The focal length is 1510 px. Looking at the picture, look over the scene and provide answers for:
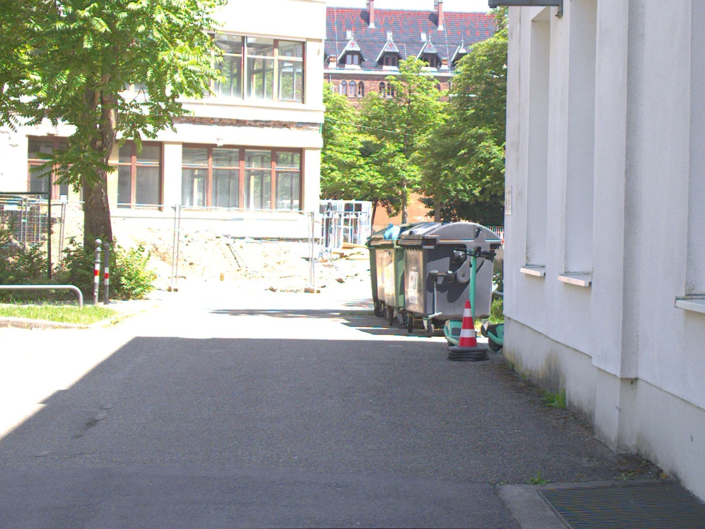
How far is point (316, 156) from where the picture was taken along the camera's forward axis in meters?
58.6

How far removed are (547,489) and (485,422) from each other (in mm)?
2695

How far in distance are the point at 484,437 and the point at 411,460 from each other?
121 cm

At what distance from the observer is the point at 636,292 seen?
30.2ft

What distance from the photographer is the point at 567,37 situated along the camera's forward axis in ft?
40.7

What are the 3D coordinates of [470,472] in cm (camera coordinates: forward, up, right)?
(885, -121, 69)

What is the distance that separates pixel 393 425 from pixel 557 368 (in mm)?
2344

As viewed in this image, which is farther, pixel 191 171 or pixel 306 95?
pixel 306 95

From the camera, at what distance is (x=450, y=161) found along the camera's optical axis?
68.6 m

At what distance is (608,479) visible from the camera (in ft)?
28.3

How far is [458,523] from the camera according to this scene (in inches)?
292

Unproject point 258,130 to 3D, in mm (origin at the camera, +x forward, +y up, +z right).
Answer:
(57194, 5047, -3565)

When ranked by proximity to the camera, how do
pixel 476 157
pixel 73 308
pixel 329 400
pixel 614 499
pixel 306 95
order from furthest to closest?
pixel 476 157 > pixel 306 95 > pixel 73 308 > pixel 329 400 > pixel 614 499

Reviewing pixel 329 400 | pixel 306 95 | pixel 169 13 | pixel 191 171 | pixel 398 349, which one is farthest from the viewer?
pixel 306 95

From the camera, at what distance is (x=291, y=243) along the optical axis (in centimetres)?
4695

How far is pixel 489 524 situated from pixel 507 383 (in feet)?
20.6

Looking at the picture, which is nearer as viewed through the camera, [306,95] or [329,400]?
[329,400]

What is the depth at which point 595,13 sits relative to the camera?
11.8 meters

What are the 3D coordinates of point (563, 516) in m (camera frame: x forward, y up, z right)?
(7.64, -1.27, 1.07)

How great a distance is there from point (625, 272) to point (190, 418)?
11.7 ft

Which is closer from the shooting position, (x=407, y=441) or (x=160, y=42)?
(x=407, y=441)

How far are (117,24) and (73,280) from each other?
204 inches

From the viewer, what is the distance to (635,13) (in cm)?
926
